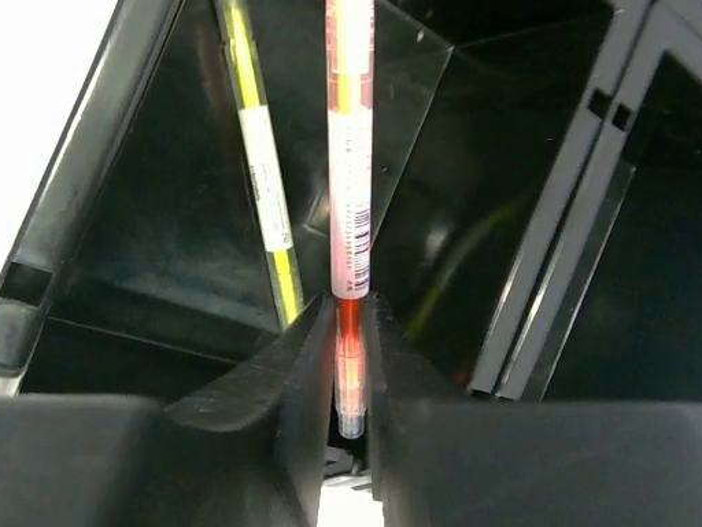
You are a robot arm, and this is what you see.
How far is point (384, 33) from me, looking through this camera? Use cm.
Approximately 19.2 centimetres.

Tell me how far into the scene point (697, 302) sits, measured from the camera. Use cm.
Approximately 21.6 centimetres.

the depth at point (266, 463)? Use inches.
Approximately 2.5 inches.

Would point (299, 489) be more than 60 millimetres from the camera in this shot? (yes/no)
Yes.

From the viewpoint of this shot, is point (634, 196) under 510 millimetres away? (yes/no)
Yes.

